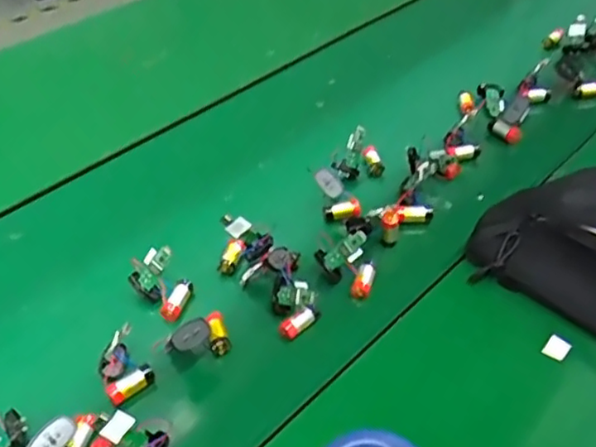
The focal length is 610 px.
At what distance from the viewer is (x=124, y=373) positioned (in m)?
0.491

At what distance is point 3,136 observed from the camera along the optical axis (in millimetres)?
754

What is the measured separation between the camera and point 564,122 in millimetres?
779

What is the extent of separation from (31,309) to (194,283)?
15.1cm

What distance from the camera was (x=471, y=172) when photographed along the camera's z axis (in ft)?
2.276

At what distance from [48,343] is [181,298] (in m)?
0.130

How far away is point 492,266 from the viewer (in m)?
0.537

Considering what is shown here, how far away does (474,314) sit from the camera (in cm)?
51.3

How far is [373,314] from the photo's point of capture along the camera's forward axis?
0.546 meters

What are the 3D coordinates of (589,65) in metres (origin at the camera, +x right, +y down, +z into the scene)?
(0.397, -0.214, 0.833)

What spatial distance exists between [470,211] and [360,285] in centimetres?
21.6

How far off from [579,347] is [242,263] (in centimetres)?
29.7

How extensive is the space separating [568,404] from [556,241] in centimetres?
13.0

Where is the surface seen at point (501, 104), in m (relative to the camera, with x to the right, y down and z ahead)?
(0.251, -0.147, 0.756)

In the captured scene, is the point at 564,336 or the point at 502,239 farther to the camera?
the point at 502,239

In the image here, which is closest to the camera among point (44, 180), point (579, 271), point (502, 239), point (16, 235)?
point (579, 271)

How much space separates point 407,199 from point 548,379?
233mm

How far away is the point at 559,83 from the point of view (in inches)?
30.71

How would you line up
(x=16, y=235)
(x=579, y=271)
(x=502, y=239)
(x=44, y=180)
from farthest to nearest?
1. (x=44, y=180)
2. (x=16, y=235)
3. (x=502, y=239)
4. (x=579, y=271)

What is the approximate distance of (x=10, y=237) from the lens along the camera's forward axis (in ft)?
2.061

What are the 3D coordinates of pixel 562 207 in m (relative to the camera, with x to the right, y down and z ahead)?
(0.225, -0.014, 0.522)

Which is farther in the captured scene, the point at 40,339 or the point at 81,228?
the point at 81,228

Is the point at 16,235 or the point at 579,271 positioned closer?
the point at 579,271
